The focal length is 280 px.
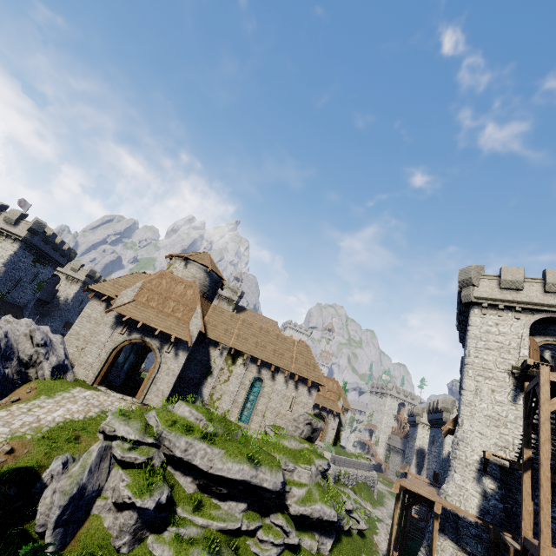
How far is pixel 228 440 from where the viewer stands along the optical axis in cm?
1517

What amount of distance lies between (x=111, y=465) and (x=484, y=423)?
21.9m

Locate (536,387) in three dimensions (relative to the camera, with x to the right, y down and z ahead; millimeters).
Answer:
(10800, 4556, 11617)

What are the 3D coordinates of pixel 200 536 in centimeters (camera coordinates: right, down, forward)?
(-355, 1181, 1270)

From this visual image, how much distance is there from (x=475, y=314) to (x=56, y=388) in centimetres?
2925

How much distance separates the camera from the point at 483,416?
18.5m

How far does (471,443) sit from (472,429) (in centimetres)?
87

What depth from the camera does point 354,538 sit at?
850 inches

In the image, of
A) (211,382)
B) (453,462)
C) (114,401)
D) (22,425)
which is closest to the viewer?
(22,425)

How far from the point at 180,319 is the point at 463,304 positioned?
76.6 feet

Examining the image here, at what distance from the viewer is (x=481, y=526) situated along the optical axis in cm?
1569

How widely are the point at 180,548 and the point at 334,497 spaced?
33.0ft

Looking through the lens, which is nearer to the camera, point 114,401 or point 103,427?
point 103,427

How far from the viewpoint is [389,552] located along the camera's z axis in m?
16.2

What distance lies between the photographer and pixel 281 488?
14.9m

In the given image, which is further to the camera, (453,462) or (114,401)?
(453,462)

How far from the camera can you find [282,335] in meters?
27.5

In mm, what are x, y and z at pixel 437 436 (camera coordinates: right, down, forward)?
(25160, 25022, 43875)

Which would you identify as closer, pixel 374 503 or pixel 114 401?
pixel 114 401

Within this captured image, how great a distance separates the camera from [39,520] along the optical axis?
9.99m

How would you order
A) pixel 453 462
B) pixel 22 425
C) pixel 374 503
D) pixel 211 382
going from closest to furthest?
1. pixel 22 425
2. pixel 453 462
3. pixel 211 382
4. pixel 374 503

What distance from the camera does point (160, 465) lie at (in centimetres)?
1262

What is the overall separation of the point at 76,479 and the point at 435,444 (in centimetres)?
4989
